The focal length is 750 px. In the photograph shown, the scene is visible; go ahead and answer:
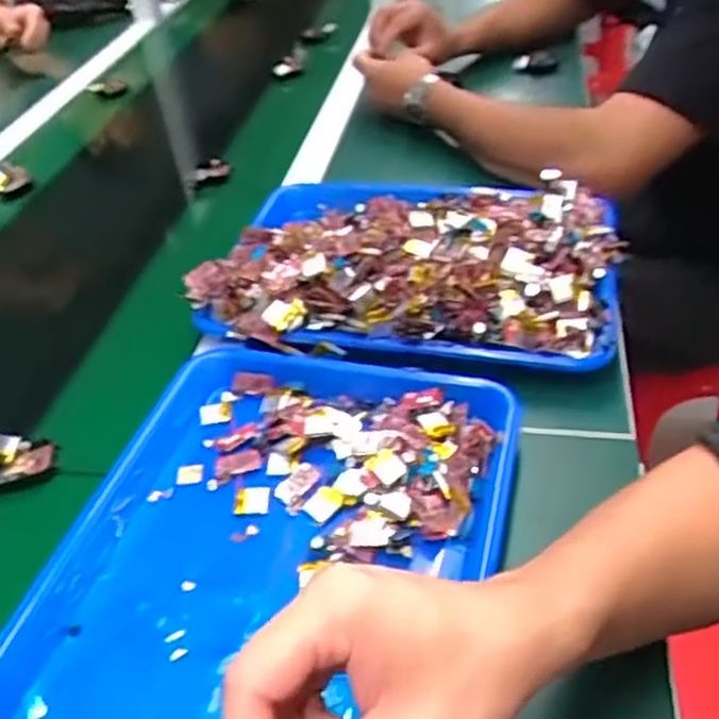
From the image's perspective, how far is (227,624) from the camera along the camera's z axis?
42.1cm

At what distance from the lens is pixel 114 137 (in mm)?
1862

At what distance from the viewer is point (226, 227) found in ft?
4.827

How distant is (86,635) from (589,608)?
280mm

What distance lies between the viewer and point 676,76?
68.3 cm

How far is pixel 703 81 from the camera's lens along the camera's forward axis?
0.687 m

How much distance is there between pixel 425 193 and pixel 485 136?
0.133 metres

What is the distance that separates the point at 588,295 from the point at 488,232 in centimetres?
10.2

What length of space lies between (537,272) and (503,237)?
0.044 metres

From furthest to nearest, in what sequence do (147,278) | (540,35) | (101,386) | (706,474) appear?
(101,386), (147,278), (540,35), (706,474)

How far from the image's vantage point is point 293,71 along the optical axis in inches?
41.63

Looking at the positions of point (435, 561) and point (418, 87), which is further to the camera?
point (418, 87)

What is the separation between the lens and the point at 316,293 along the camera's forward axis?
0.574 meters

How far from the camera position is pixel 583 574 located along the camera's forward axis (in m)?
0.313

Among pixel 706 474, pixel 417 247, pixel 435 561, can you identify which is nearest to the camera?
pixel 706 474

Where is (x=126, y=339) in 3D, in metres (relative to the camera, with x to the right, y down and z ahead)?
(-0.550, -0.046, 1.773)

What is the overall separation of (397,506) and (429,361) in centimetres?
13.1

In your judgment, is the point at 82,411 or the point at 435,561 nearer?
the point at 435,561

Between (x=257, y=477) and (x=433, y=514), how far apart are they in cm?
12.2

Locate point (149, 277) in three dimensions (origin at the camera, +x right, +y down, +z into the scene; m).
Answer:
(-0.457, -0.179, 1.638)

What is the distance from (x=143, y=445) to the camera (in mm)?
530

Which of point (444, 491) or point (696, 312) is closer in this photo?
point (444, 491)

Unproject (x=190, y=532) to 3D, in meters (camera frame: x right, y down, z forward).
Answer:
(-0.107, 0.109, 0.476)
